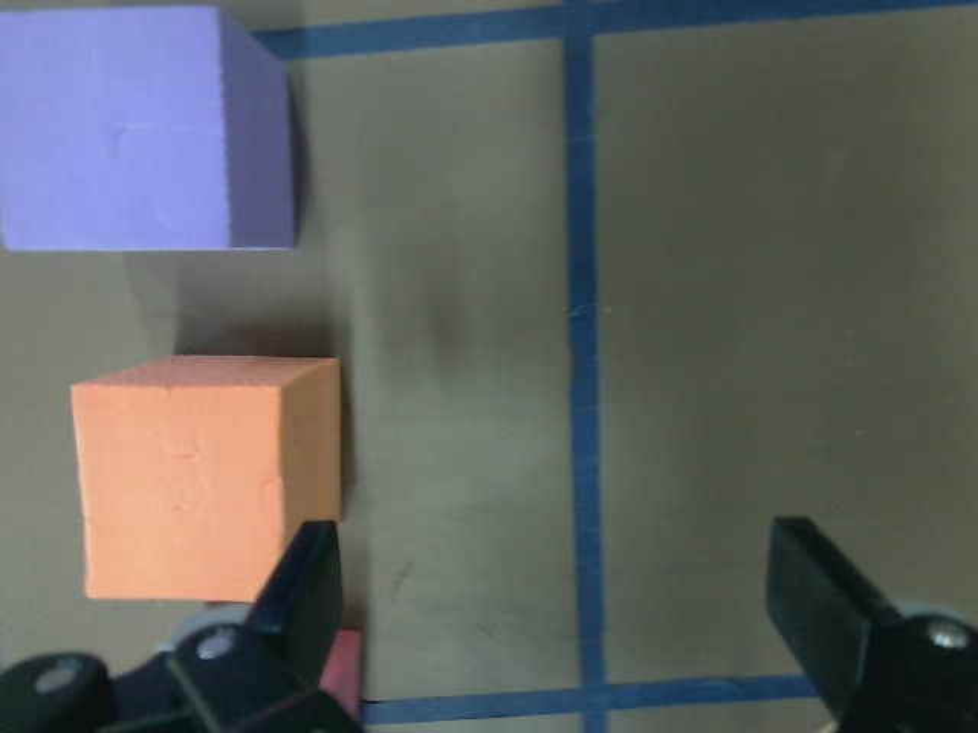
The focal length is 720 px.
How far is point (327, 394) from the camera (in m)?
0.236
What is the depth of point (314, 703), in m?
0.080
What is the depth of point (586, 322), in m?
0.245
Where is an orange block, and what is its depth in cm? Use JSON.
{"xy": [208, 454], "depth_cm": 19.3}
